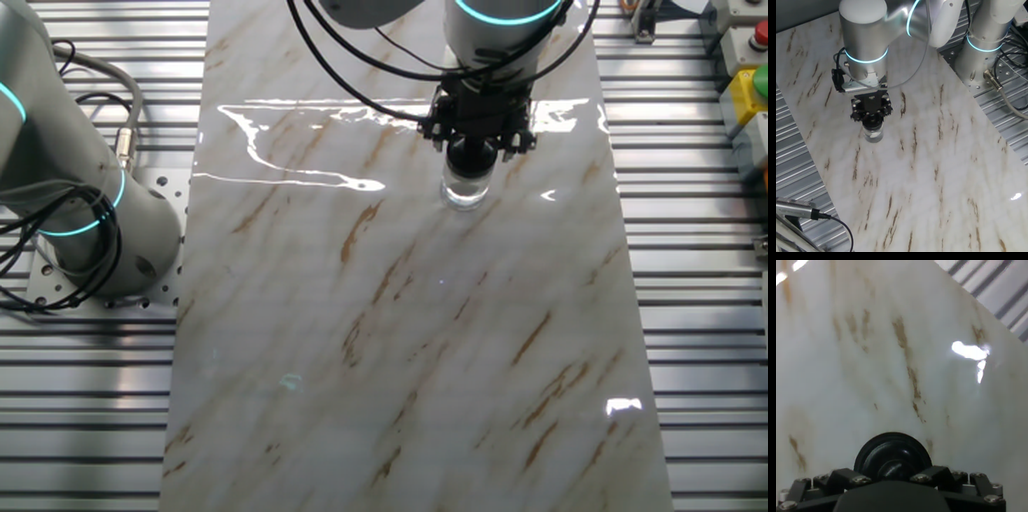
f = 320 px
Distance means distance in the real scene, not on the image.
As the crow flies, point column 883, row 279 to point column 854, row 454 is 21.6 centimetres.
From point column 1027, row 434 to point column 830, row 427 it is 23.2 centimetres.
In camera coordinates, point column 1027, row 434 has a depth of 38.1 centimetres.
